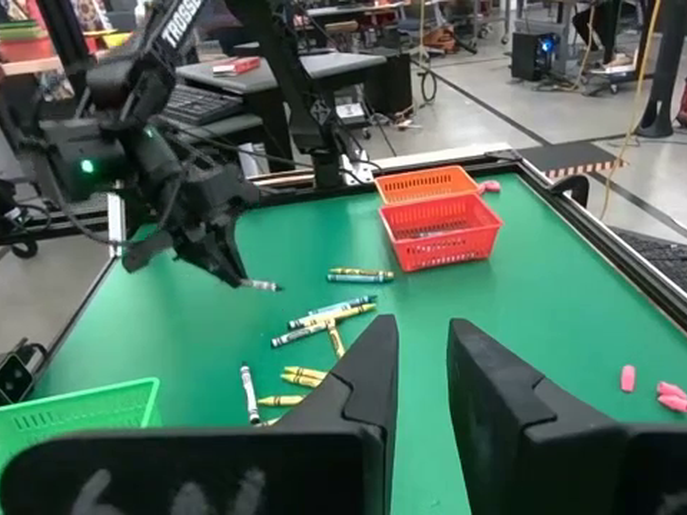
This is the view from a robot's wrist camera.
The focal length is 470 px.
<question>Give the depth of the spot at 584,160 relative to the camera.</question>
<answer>2.65 m</answer>
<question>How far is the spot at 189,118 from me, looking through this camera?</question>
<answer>1.48 m</answer>
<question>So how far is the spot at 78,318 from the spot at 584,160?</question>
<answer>2.77 m</answer>
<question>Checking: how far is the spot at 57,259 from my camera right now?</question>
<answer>2.70 m</answer>
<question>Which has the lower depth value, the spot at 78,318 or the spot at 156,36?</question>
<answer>the spot at 156,36</answer>
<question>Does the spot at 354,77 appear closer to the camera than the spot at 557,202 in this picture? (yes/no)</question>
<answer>no</answer>
